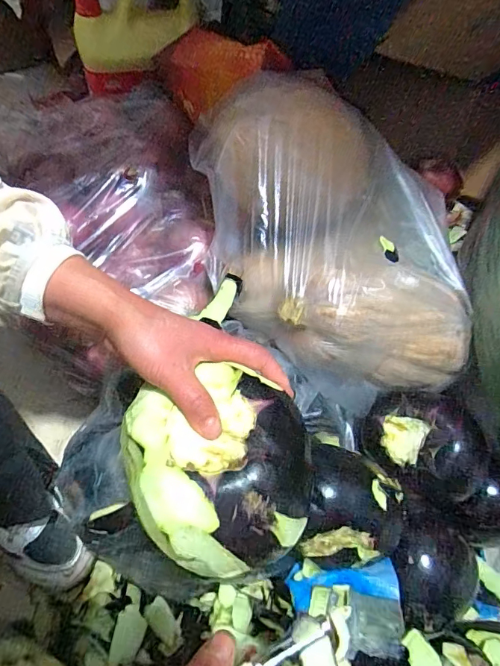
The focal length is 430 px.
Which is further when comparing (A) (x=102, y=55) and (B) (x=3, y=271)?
(A) (x=102, y=55)

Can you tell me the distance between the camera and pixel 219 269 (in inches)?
21.22

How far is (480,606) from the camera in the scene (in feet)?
1.634

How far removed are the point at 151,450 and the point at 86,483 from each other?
0.605 feet

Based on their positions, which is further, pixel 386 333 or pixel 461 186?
pixel 461 186

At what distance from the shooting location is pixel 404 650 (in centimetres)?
41.5

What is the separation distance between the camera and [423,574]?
0.439 meters

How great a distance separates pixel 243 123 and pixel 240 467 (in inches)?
14.01

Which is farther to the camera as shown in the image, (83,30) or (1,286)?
(83,30)

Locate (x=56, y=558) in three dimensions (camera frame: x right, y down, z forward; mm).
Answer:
(-204, 237, 471)

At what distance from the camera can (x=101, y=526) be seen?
0.430 m

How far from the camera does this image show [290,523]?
291 millimetres

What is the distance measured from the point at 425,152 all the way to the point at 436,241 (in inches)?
16.55

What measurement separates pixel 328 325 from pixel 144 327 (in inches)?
6.70

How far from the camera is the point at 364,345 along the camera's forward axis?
1.379 ft

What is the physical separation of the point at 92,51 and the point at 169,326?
65.8 centimetres

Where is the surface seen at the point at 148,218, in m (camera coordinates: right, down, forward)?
(-0.140, -0.158, 0.592)

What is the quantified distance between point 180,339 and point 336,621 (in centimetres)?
20.3

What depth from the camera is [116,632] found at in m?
0.445

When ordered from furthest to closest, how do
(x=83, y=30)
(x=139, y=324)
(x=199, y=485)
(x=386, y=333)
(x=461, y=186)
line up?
1. (x=461, y=186)
2. (x=83, y=30)
3. (x=386, y=333)
4. (x=139, y=324)
5. (x=199, y=485)

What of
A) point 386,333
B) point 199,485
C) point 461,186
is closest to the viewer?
point 199,485

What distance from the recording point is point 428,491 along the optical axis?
0.444 meters

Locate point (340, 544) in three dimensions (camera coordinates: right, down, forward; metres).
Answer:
(0.080, 0.186, 0.393)
